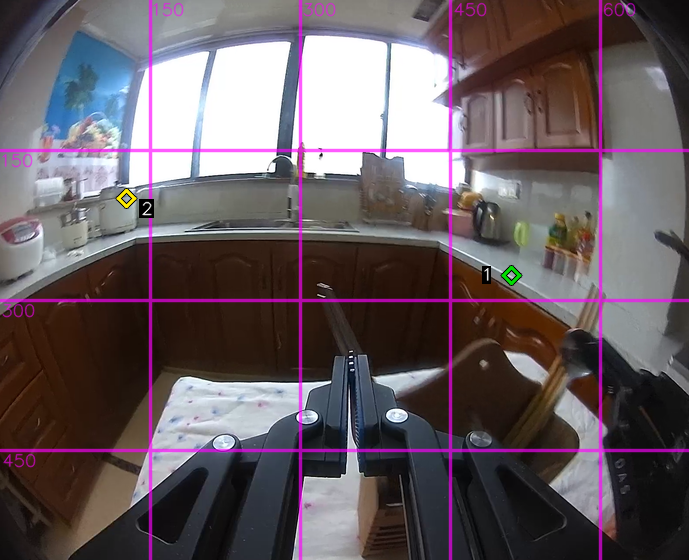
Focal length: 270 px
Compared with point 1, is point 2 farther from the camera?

yes

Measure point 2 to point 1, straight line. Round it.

about 72 inches

